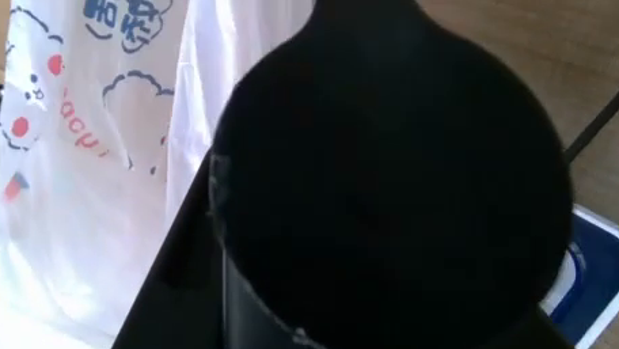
- Nearer to camera: the spot at (125, 60), or the spot at (615, 181)? Format: JSON
- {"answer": "spot at (615, 181)"}
- Is the spot at (95, 219) nearer to the camera than the spot at (40, 314), or the other way round? Format: JSON
- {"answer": "spot at (40, 314)"}
- Camera distance of the spot at (67, 116) (mm)? Format: JSON
- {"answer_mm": 255}
- Am I right that the spot at (554, 26) is closer to the camera than the spot at (593, 231), or not? Format: JSON
- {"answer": false}
- how far is the spot at (554, 26) from the spot at (67, 116) in real life
[mm] Format: JSON
- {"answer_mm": 278}
- What's the as-the-crow-flies distance from the spot at (593, 231) to the spot at (125, 60) (mm)? Format: JSON
- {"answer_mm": 268}
- I'd like to know the distance between the spot at (40, 314) and the spot at (615, 181). [mm] Format: JSON
- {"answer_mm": 305}
